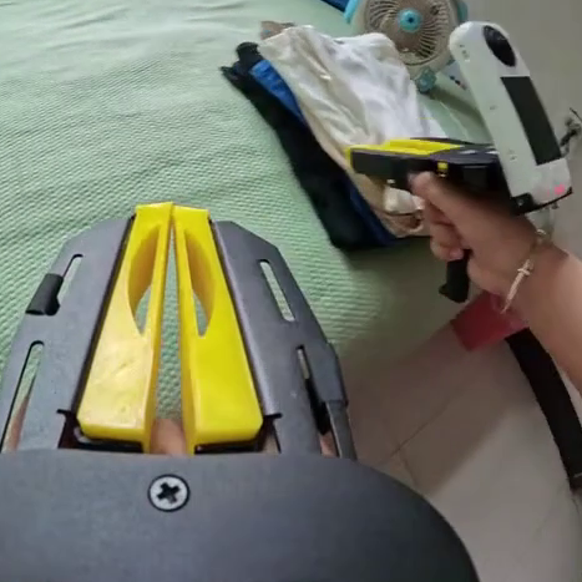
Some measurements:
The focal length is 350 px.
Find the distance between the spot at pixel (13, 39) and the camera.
15.7 in

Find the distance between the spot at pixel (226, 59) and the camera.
22.3 in

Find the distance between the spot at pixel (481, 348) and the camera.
48.1 in

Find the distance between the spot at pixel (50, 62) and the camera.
15.7 in

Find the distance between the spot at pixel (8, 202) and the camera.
11.1 in

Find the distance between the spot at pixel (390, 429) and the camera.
38.0 in

